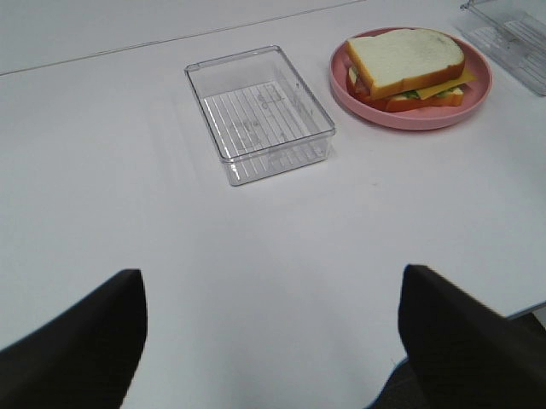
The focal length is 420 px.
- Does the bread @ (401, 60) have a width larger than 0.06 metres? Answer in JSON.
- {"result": true}
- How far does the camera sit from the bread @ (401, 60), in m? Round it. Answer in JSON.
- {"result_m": 0.54}
